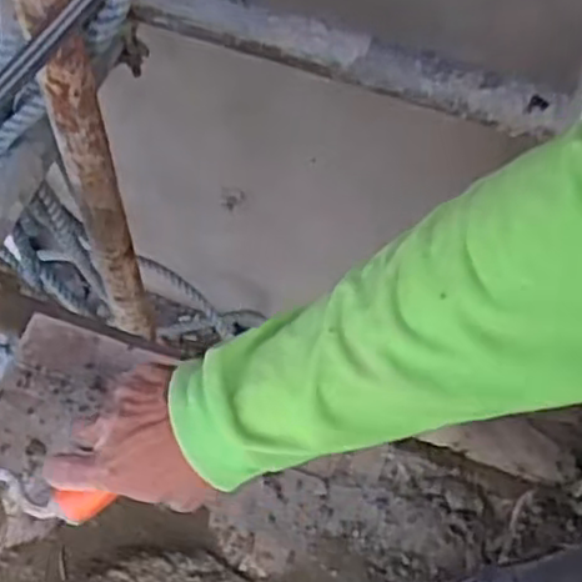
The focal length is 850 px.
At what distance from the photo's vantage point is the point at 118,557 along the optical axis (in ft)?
1.971

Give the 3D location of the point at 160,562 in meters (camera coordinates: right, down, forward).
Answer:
(-0.095, 0.199, 0.596)

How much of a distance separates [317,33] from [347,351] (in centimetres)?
51.5

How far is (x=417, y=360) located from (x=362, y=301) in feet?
0.120

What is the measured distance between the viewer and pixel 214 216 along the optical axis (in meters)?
1.485

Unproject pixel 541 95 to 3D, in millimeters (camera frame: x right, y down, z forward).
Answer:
(224, -174, 846)

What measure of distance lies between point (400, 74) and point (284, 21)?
119 mm

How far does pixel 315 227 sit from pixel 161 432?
3.429 ft

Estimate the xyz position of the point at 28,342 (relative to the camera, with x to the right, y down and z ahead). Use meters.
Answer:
(-0.220, 0.043, 0.690)

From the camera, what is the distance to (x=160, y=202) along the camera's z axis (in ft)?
4.831

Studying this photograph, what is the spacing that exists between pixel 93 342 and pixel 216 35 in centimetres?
35.1

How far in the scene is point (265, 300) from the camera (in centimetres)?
166.7

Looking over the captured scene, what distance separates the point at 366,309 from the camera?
39.5 cm

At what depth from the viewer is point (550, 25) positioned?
3.523 ft

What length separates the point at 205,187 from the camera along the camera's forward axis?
143.0 cm

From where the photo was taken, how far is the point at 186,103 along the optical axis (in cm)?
129.6

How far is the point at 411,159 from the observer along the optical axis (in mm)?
1346
